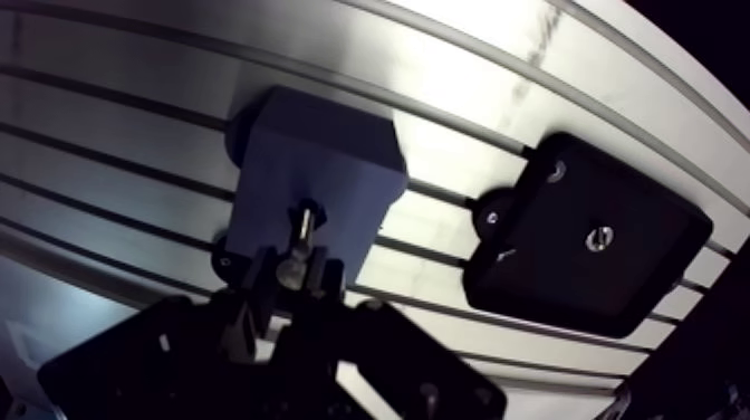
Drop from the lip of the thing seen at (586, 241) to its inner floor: 1.7 cm
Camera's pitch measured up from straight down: 32 degrees
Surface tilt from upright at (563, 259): 89 degrees
